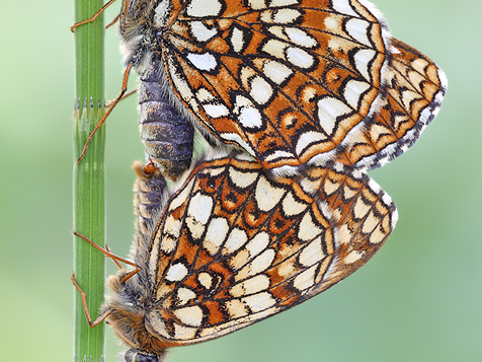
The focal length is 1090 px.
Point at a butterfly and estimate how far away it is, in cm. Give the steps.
Location: (278, 66)
Opposite edges: (121, 11), (430, 121)
Apparent span = √((430 − 121)² + (121 − 11)²) = 328 px
Real span ≈ 2.3 cm
Distance = focal length × real span ÷ apparent span = 1090 × 2.3 ÷ 328 = 7.6 cm
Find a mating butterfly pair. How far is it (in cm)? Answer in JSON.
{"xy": [279, 136], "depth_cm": 7.4}
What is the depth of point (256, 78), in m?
0.07
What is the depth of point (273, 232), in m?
0.08
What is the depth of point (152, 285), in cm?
7.6
